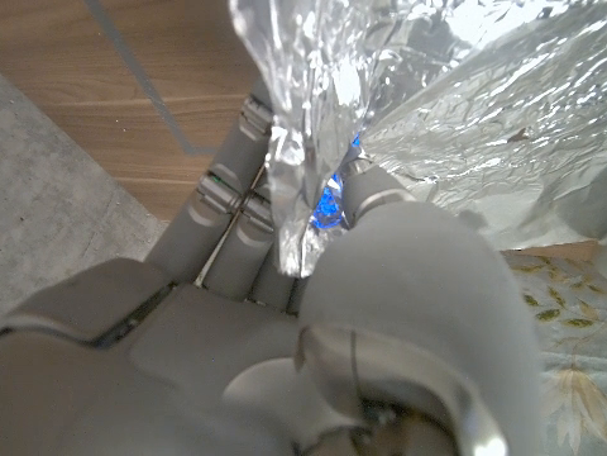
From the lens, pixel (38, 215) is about 44 cm away.
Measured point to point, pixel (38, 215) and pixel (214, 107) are 36 cm apart.
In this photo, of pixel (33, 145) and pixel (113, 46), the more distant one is pixel (33, 145).
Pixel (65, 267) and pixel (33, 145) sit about 21 cm from each other.
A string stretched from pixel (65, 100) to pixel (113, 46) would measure 16 cm.
